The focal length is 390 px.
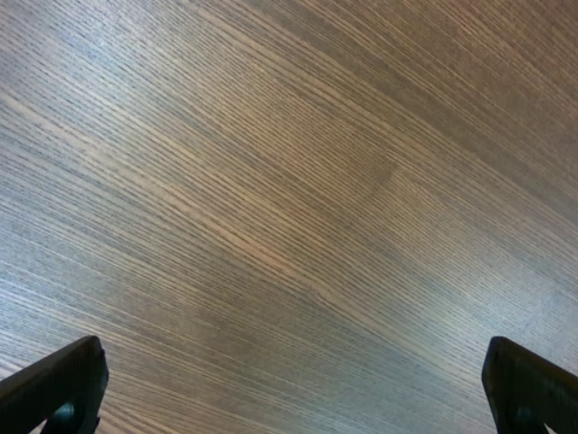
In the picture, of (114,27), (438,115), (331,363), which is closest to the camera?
(114,27)

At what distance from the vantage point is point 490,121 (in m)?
0.249

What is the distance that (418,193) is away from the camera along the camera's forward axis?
0.249 m

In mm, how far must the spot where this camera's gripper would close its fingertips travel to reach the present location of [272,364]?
172

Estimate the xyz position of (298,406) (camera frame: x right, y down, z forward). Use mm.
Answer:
(6, 129, 265)

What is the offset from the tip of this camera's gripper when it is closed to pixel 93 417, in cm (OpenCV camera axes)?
(-4.7, 1.2, -0.5)

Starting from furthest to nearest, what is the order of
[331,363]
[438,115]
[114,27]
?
[331,363] → [438,115] → [114,27]

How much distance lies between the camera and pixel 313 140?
231 mm

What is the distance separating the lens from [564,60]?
0.250 m

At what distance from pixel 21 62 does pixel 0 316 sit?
0.137 metres

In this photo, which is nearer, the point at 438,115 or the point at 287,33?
the point at 287,33

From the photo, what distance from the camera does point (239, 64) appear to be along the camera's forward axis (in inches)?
8.48

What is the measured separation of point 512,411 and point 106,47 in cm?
22.7

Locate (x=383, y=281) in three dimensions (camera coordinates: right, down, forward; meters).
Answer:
(0.063, 0.043, 0.257)

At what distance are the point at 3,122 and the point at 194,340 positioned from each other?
158mm

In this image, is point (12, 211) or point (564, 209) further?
point (564, 209)

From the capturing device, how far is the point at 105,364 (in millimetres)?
97

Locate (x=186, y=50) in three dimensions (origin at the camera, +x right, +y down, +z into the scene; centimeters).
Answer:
(-5.5, -8.9, 20.9)

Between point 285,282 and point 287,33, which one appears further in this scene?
point 285,282

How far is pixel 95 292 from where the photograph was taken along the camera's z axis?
0.226 metres

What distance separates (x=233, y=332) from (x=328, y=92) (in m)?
0.157

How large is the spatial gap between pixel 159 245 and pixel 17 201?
0.076 meters

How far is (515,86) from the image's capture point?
0.810 ft

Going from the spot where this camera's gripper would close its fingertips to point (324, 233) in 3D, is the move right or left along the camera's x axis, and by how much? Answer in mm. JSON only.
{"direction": "right", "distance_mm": 21}

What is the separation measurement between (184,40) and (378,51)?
11.0 cm

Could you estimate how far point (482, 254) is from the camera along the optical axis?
267 mm

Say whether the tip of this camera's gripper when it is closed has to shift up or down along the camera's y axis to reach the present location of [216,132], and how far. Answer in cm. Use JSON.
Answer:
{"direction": "up", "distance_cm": 8.2}
